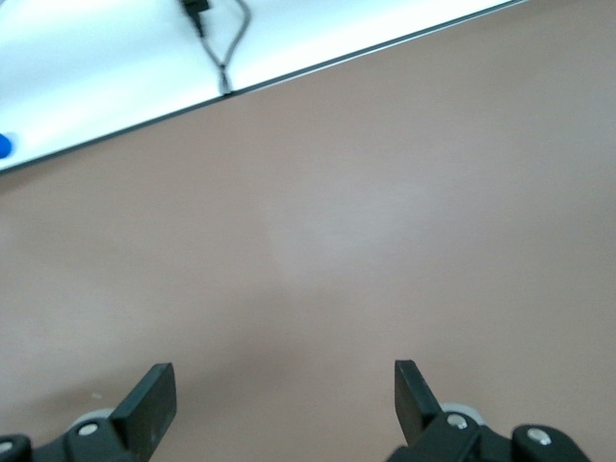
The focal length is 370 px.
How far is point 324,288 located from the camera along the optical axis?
559 mm

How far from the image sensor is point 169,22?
1.804 ft

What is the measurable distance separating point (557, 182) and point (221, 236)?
522mm

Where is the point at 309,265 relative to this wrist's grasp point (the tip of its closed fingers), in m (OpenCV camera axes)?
(0.009, -0.011, 0.397)

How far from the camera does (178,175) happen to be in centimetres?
56.7

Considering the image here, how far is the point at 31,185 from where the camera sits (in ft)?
1.858

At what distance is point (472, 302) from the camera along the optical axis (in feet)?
1.833

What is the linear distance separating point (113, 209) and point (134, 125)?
0.438 ft

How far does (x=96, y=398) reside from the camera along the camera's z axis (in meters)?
0.548

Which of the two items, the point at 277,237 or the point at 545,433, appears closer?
the point at 545,433

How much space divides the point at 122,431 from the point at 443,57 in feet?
2.078

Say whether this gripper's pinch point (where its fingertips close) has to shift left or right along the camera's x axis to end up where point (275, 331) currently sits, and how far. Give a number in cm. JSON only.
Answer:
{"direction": "left", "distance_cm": 4.1}

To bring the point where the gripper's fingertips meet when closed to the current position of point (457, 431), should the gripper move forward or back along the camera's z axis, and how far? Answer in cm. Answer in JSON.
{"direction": "back", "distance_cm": 6.5}

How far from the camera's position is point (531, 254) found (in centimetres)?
56.3

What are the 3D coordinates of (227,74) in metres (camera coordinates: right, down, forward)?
(-0.128, -0.245, 0.575)

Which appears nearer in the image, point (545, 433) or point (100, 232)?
point (545, 433)

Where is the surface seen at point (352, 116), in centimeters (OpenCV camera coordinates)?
(6.5, -17.8, 57.4)

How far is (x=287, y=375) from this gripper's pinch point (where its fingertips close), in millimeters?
418

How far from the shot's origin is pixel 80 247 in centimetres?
56.1

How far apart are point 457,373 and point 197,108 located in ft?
1.857

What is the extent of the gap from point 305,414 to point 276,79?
0.511 meters

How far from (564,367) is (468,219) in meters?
0.263

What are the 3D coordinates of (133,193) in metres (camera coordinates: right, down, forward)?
(-0.270, -0.059, 0.566)

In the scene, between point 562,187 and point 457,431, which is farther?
point 562,187

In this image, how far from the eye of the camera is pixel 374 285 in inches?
22.03
